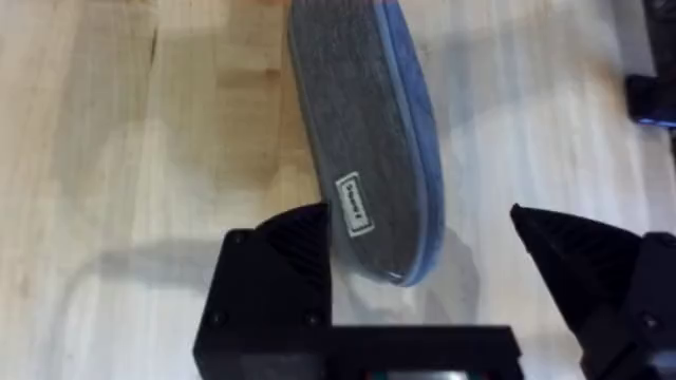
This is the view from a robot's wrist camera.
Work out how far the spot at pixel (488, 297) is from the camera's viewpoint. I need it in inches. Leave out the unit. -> 11.4
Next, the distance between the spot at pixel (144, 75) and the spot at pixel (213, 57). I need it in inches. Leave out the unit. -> 2.0
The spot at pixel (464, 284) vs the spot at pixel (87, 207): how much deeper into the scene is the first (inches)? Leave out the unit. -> 1.6
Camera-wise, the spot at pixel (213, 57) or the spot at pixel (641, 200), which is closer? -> spot at pixel (213, 57)
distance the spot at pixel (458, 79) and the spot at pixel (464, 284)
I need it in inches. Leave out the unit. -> 6.9
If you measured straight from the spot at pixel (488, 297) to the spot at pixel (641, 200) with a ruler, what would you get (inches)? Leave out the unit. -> 7.2
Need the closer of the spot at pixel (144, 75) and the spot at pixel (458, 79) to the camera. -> spot at pixel (144, 75)
